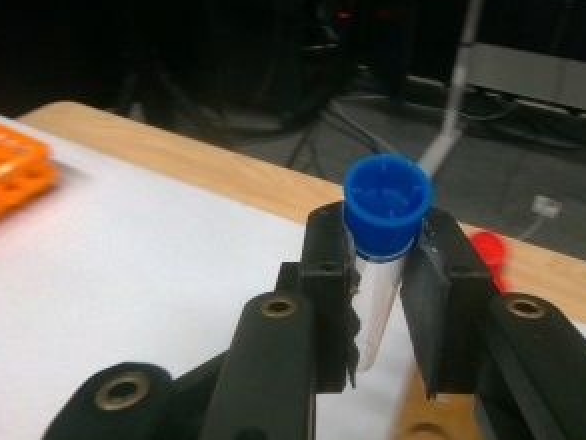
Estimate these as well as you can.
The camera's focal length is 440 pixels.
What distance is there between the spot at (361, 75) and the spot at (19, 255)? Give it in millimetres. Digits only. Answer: 2005
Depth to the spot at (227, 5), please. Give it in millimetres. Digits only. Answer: 1422
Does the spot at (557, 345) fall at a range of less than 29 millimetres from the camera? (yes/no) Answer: No.
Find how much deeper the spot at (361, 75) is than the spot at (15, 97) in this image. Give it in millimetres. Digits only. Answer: 906
